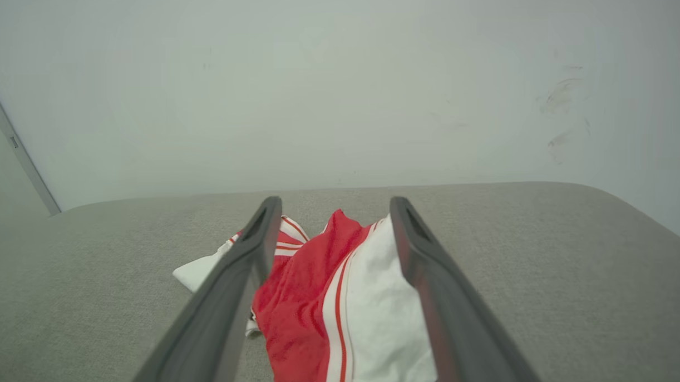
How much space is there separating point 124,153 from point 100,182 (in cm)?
16.5

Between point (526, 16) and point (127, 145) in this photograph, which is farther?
point (127, 145)

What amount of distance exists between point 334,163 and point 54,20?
790 millimetres

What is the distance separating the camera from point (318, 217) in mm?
405

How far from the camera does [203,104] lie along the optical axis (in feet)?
2.147

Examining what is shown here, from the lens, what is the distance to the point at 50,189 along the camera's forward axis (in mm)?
864

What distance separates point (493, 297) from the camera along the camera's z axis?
0.254 m

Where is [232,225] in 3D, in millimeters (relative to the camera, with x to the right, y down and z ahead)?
(-165, 53, 411)

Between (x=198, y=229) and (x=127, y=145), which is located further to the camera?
(x=127, y=145)

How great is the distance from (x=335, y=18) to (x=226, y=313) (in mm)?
608

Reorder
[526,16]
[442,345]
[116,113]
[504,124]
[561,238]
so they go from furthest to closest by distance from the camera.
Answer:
[116,113], [504,124], [526,16], [561,238], [442,345]

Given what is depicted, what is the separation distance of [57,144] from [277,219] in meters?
1.092

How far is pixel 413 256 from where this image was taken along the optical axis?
8.2cm

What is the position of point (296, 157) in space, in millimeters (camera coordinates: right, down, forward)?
(-109, -86, 681)

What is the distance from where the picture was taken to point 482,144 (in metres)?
0.606

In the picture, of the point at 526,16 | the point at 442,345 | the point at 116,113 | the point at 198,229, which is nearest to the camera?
the point at 442,345

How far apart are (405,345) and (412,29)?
557 millimetres

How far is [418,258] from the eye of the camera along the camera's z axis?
8.0 cm

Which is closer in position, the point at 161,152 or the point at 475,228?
the point at 475,228

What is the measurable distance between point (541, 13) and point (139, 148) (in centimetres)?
99.4

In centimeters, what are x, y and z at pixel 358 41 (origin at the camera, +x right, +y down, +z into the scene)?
(3.7, -30.7, 55.3)

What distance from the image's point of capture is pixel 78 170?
2.646 feet

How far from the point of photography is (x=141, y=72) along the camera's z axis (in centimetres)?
64.1
